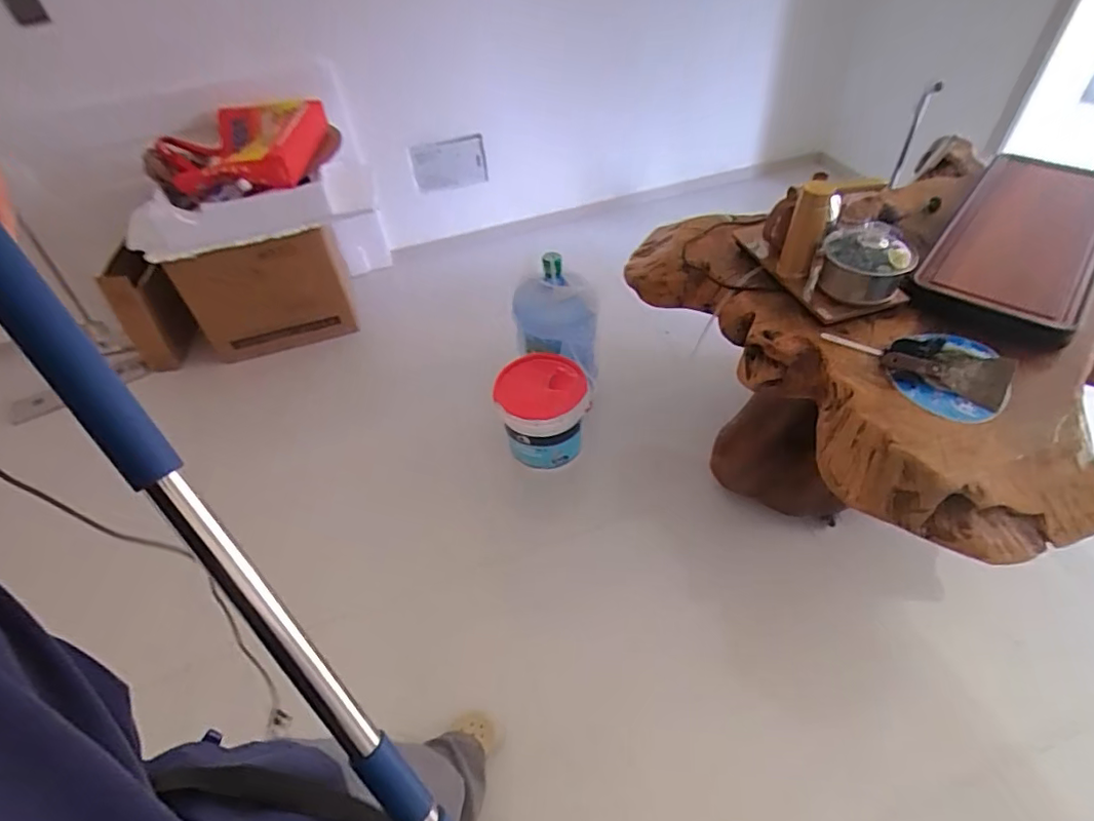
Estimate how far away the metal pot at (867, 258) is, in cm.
117.3
